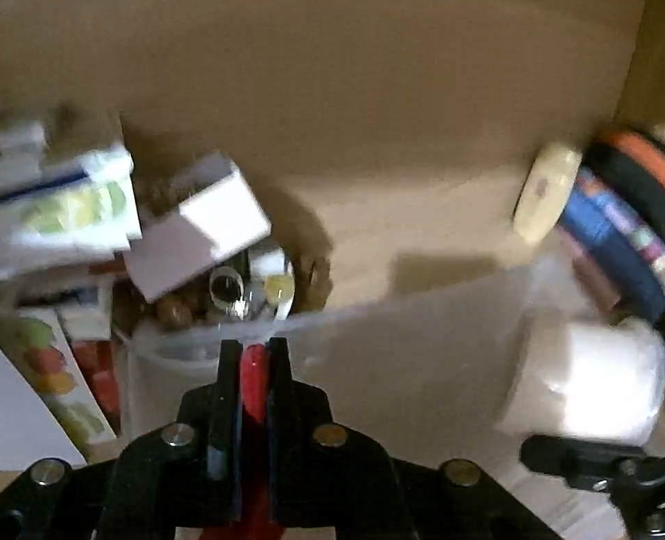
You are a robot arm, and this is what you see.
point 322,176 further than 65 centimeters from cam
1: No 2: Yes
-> 1
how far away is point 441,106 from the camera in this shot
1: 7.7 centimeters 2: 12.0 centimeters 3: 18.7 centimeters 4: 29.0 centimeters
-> 4
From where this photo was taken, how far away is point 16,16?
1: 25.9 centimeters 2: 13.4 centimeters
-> 2
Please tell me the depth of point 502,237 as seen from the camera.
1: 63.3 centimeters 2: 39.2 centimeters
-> 2
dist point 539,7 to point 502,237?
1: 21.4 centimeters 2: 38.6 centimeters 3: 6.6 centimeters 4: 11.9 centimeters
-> 1
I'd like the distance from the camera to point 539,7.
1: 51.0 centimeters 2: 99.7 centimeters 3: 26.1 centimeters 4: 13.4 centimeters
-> 3
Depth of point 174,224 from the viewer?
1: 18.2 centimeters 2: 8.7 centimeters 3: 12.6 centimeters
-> 1
